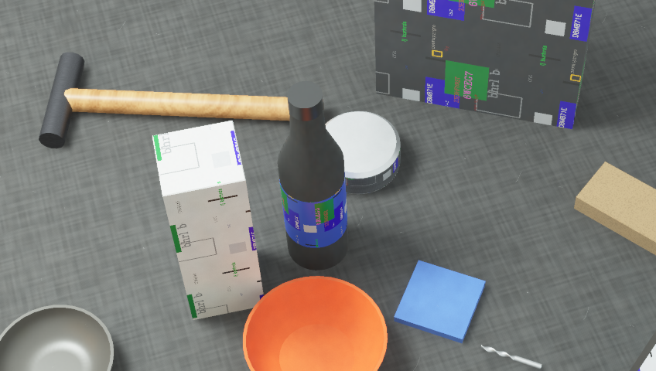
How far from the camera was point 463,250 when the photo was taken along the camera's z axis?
1332mm

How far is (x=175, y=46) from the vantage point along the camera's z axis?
150.3cm

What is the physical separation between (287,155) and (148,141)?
26.7cm

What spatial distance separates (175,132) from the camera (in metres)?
1.171

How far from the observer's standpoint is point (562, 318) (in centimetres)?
128.4

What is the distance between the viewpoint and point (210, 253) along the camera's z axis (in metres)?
1.216

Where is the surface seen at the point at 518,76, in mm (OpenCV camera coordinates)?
(191, -109, 1369)

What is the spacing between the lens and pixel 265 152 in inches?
55.60

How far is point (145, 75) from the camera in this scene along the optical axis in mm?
1481

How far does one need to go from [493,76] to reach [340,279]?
10.24 inches

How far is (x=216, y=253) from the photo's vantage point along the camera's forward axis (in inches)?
47.93

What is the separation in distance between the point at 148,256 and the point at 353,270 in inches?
7.96

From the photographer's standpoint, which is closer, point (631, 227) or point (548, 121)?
point (631, 227)

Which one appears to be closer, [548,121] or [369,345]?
[369,345]

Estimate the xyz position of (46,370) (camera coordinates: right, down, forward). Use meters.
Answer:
(-0.261, 0.172, 1.270)

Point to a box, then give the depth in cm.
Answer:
(210, 218), 117.2 cm

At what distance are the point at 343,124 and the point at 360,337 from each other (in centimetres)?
23.4

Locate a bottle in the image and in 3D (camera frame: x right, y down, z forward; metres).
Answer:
[312,183], at (-0.013, -0.002, 1.212)
